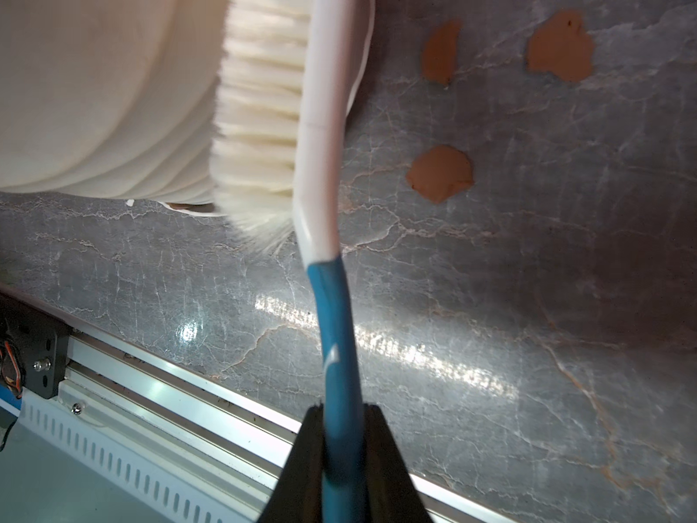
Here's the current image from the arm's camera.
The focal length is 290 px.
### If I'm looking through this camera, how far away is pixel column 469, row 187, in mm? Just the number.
171

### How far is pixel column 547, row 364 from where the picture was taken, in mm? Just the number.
169

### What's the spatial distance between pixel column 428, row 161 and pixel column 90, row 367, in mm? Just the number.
333

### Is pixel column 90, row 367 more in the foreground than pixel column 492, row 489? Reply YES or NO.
NO

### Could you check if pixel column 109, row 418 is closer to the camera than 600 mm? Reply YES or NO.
YES

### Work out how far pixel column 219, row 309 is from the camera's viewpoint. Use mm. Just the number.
223

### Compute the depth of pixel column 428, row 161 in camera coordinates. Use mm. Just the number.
175

